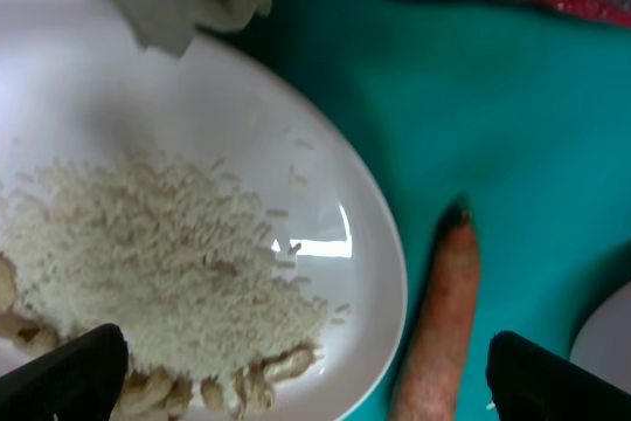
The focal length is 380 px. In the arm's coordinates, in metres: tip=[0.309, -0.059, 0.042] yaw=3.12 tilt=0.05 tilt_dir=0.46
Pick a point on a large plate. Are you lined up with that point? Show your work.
Large plate: at (51, 91)
Going straight down, the gripper lands at: (311, 250)
Offset right in the image ≈ -0.077 m
Offset up in the image ≈ 0.053 m
Image right, in the arm's axes = (cos(yaw), sin(yaw)) = (cos(3.12), sin(3.12)) = (-1.000, 0.022)
Image up, in the arm's axes = (-sin(yaw), cos(yaw)) = (-0.022, -1.000)
Move = offset right × image right + offset up × image up = -0.077 × (-1.000, 0.022) + 0.053 × (-0.022, -1.000) = (0.076, -0.055) m
Goal = tip + move = (0.309, -0.059) + (0.076, -0.055) = (0.385, -0.114) m
Length of the move = √(0.076² + (-0.055)²) = 0.094 m
Lined up (within 0.02 m)? 0.094 ≥ 0.02, so no
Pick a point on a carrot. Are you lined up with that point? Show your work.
Carrot: at (428, 386)
Going straight down, the gripper lands at: (311, 250)
Offset right in the image ≈ 0.045 m
Offset up in the image ≈ -0.050 m
Image right, in the arm's axes = (cos(yaw), sin(yaw)) = (cos(3.12), sin(3.12)) = (-1.000, 0.022)
Image up, in the arm's axes = (-sin(yaw), cos(yaw)) = (-0.022, -1.000)
Move = offset right × image right + offset up × image up = 0.045 × (-1.000, 0.022) + (-0.050) × (-0.022, -1.000) = (-0.044, 0.051) m
Goal = tip + move = (0.309, -0.059) + (-0.044, 0.051) = (0.265, -0.008) m
Length of the move = √((-0.044)² + 0.051²) = 0.067 m
Lined up (within 0.02 m)? 0.067 ≥ 0.02, so no
